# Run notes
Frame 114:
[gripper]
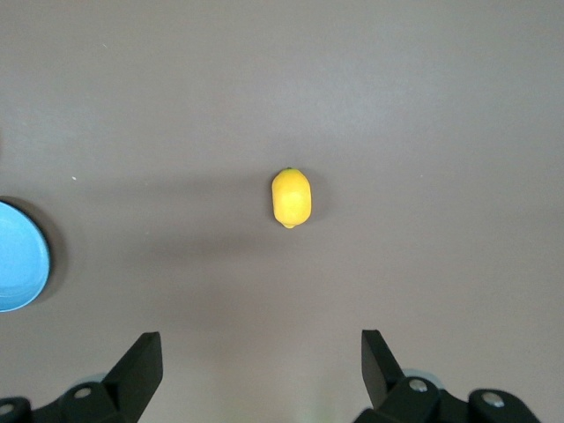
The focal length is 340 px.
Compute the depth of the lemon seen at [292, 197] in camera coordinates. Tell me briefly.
About 49.4 cm from the camera.
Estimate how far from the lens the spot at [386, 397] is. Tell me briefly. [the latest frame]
I'd estimate 11.0 cm.
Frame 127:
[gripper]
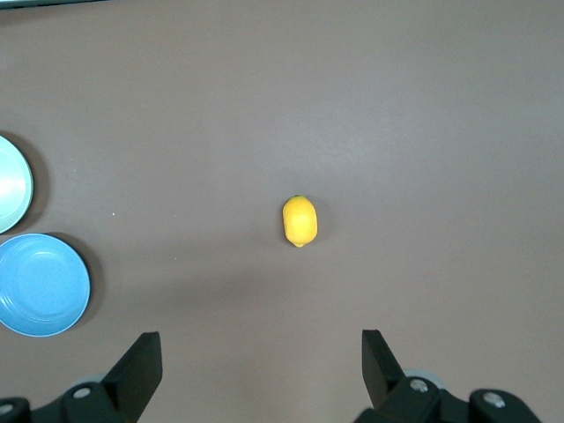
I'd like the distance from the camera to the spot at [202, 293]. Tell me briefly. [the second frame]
Depth: 65.6 cm.
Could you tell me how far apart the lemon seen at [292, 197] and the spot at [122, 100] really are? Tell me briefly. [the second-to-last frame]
About 30.0 cm, straight-line.
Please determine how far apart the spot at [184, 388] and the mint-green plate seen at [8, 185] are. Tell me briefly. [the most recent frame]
I get 51.3 cm.
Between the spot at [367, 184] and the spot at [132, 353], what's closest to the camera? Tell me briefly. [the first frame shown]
The spot at [132, 353], by the look of it.
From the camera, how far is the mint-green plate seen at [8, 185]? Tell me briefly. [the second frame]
Roughly 63.5 cm from the viewpoint.
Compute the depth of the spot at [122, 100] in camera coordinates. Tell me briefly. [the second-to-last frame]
About 51.8 cm.
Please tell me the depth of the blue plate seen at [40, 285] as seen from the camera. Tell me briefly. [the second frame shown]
Estimated at 64.9 cm.
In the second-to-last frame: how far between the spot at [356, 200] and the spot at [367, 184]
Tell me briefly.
That's roughly 3.1 cm.
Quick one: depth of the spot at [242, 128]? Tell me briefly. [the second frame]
62.8 cm.
